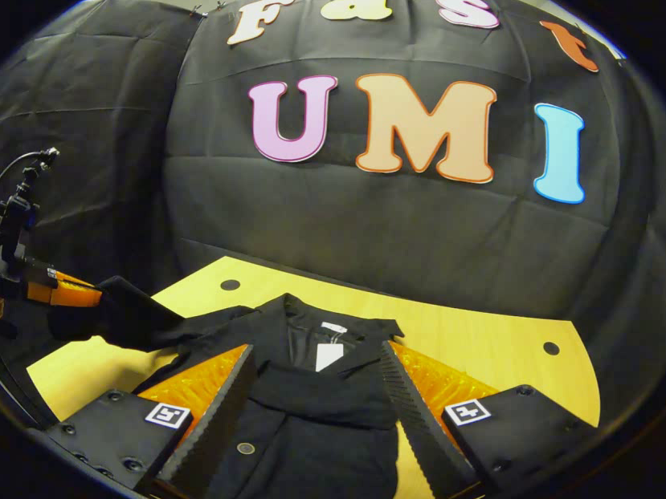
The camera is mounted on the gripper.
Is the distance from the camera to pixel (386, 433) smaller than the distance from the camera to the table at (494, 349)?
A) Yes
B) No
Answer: A) Yes
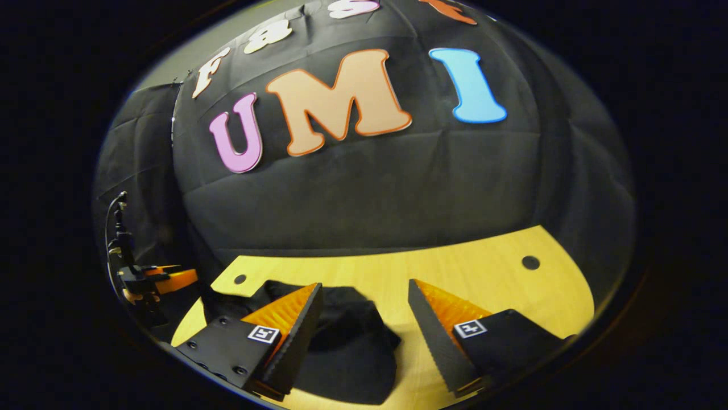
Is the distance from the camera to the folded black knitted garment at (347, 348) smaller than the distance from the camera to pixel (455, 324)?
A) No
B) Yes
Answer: A) No
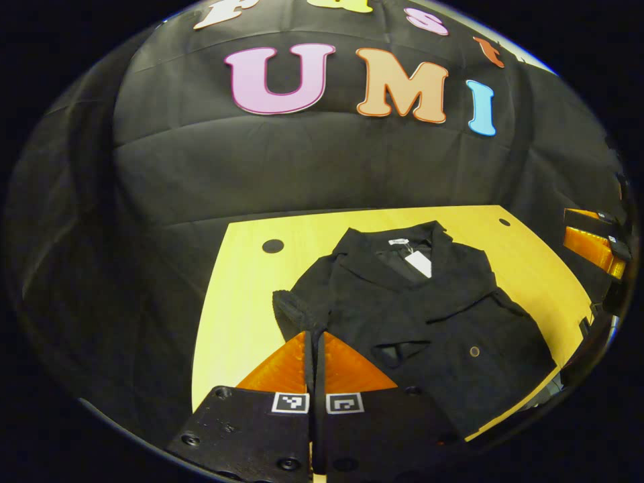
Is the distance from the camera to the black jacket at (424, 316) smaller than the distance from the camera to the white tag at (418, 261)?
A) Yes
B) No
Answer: A) Yes
